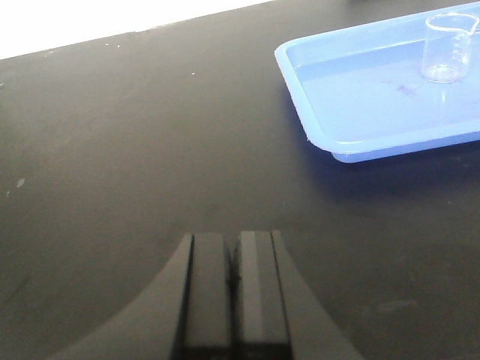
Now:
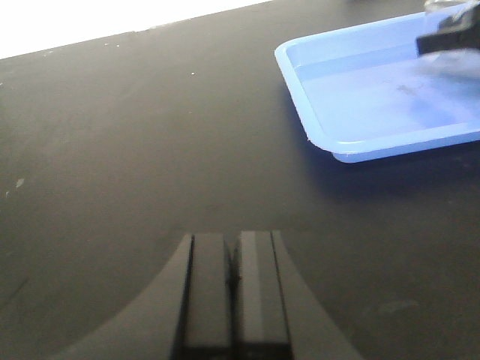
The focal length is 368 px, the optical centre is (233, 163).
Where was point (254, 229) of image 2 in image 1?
[254, 230]
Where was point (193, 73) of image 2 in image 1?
[193, 74]
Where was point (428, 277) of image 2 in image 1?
[427, 277]
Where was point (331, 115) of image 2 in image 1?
[331, 115]
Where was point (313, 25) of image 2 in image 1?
[314, 25]
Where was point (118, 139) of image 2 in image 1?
[119, 139]
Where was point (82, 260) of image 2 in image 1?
[83, 260]
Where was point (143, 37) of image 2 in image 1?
[144, 37]
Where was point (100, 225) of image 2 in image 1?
[100, 225]
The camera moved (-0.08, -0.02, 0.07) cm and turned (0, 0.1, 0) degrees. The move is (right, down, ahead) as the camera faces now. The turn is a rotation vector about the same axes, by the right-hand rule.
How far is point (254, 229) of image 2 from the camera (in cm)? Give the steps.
Same point in image 1: (254, 230)
Lens distortion: small
Corrected for the turn = (254, 230) rotated by (0, -0.1, 0) degrees = (253, 230)
Parallax in x = 253 − 254 = -1 px, too small to triangulate
Estimated depth ≈ 28.3 cm
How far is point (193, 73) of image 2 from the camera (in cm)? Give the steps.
Same point in image 1: (193, 74)
Lens distortion: small
Corrected for the turn = (193, 74) rotated by (0, -0.1, 0) degrees = (192, 74)
Parallax in x = 192 − 193 = -1 px, too small to triangulate
Estimated depth ≈ 54.4 cm
